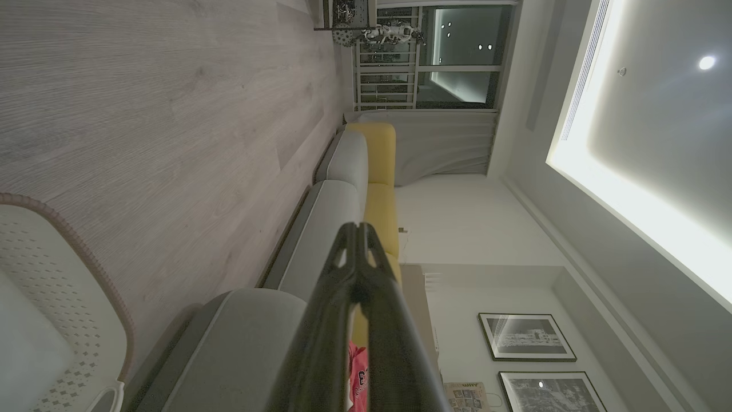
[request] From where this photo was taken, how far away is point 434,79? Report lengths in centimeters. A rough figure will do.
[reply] Depth: 394 cm.
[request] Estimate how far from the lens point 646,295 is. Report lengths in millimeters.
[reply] The camera is 2021 mm from point 646,295.
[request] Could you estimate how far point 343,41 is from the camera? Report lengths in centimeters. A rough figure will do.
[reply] The camera is 306 cm from point 343,41.
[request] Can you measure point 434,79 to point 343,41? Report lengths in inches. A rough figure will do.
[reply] About 60 in apart.
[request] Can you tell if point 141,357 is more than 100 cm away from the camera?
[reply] No
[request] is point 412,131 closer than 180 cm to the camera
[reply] No
